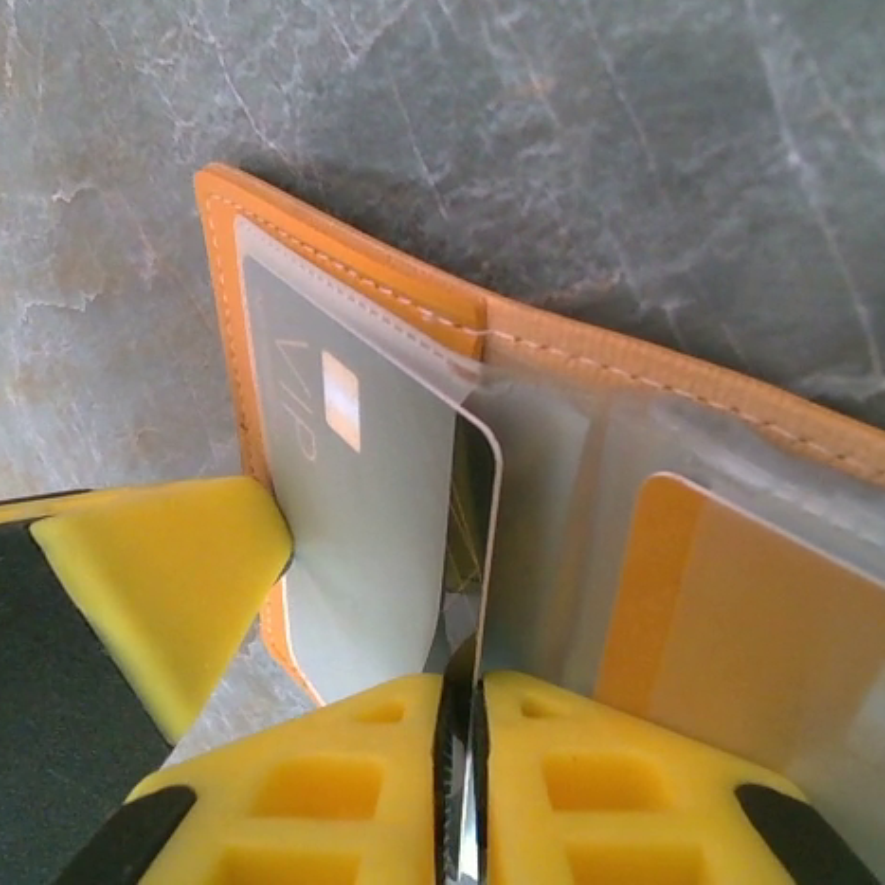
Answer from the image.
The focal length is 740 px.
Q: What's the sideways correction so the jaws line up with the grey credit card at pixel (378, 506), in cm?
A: left 1.2 centimetres
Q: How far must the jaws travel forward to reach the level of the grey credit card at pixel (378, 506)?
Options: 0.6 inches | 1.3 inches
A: 0.6 inches
